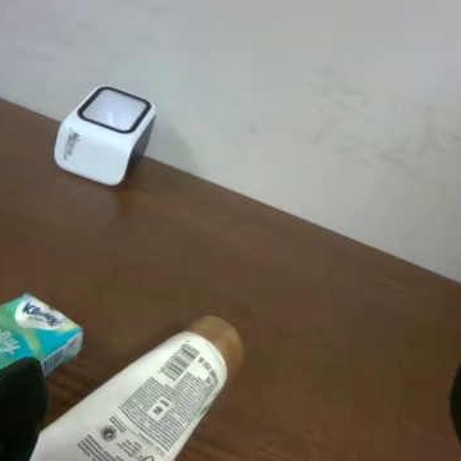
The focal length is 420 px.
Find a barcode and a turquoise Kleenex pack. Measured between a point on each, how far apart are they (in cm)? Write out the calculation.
Barcode: pixel (187, 352), depth ~ 26.6 cm
Turquoise Kleenex pack: pixel (24, 331), depth ~ 26.0 cm
Gap across the image ~ 10.3 cm
Depth gap = 26.6 - 26.0 = 0.6 cm
Distance = sqrt(gap across the image**2 + depth gap**2) = sqrt(10.3**2 + 0.6**2) = 10.3 cm
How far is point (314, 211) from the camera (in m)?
0.632
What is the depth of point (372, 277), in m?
0.549
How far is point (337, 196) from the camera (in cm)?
61.5
